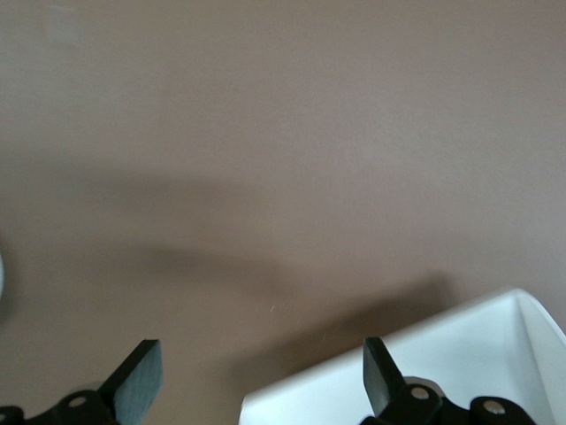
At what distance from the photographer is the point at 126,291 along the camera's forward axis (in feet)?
1.099

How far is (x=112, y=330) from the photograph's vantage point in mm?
341

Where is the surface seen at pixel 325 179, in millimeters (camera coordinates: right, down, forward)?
(38, -36, 331)

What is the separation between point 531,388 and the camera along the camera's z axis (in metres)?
0.311

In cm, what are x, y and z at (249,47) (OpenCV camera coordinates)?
(-3.2, -15.1, 30.4)

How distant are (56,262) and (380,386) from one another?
1.066 ft

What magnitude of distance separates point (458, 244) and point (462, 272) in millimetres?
31

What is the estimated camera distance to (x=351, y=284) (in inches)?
13.85

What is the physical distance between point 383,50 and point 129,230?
0.955 feet

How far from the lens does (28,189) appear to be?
0.311 metres

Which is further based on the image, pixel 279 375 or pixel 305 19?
pixel 279 375

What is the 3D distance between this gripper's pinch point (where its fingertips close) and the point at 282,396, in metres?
0.157

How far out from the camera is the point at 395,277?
354 mm

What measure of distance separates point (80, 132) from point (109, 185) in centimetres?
5.3

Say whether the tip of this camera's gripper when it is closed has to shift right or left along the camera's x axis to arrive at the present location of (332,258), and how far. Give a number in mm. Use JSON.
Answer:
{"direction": "right", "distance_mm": 57}

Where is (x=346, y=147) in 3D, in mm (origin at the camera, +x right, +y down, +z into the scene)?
(58, -66, 327)

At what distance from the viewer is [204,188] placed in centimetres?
32.3

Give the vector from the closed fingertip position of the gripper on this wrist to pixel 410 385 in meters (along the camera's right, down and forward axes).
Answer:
(0.051, -0.008, -0.054)

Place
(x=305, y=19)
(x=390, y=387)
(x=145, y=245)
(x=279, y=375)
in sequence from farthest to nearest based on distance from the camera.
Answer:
(x=279, y=375) > (x=145, y=245) > (x=305, y=19) > (x=390, y=387)

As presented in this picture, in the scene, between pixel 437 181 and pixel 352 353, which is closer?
pixel 437 181

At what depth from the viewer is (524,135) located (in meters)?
0.338

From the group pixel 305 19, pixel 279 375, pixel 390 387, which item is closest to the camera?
pixel 390 387

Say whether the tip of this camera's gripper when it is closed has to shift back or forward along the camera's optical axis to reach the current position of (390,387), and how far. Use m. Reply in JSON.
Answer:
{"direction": "back", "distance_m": 0.050}

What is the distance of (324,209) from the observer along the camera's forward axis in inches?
13.22

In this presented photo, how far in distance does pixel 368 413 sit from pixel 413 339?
3.77 inches

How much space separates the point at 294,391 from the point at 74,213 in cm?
25.7
